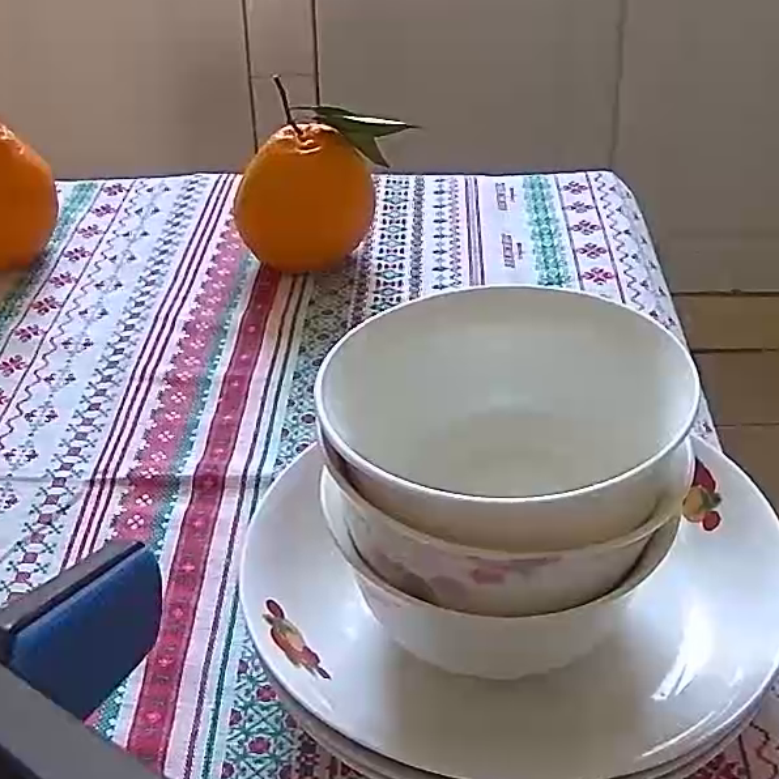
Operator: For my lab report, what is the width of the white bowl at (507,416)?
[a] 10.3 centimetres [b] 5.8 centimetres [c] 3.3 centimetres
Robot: a
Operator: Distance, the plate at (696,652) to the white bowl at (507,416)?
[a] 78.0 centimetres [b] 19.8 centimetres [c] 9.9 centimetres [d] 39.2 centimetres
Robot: c
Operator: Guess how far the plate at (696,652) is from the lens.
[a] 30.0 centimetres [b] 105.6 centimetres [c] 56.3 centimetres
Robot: a
